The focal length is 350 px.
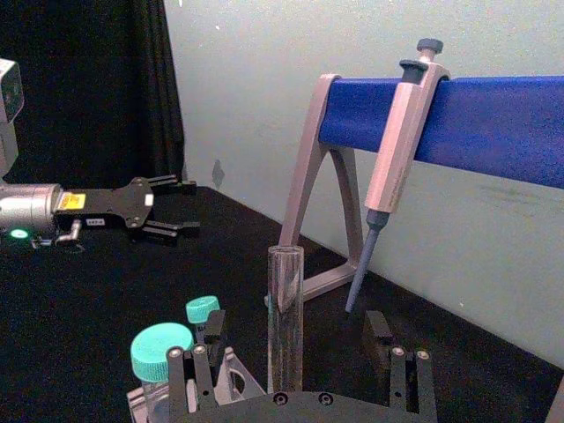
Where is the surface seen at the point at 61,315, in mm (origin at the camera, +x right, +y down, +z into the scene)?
(-263, 124, 413)

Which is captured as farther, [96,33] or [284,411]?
[96,33]

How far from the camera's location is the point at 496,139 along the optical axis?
23.7 cm

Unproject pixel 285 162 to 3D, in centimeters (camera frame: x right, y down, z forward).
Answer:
(1.1, -9.0, 63.3)

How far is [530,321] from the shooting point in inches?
13.90

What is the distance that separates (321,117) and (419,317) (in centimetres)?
25.8

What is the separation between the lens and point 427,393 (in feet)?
0.390

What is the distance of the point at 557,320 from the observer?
0.334m

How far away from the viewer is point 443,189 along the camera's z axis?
1.309 feet

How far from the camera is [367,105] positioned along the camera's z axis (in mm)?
327

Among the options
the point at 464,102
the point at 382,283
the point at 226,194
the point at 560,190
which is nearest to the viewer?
the point at 464,102

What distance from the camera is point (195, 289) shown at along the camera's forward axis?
465 mm

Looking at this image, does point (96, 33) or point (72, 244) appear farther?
point (96, 33)

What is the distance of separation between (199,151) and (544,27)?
30.01 inches

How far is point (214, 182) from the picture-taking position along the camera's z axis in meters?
0.890

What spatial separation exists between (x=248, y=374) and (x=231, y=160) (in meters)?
0.607

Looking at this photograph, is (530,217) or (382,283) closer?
(530,217)

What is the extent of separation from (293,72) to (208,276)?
1.148 ft

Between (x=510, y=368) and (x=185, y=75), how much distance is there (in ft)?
2.888

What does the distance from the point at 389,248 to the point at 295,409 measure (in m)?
0.410

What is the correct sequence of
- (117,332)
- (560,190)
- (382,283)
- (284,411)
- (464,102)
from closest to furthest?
(284,411) < (464,102) < (560,190) < (117,332) < (382,283)

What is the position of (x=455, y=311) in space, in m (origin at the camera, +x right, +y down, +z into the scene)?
(0.212, 0.121, 0.418)

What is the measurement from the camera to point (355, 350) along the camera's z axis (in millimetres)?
359
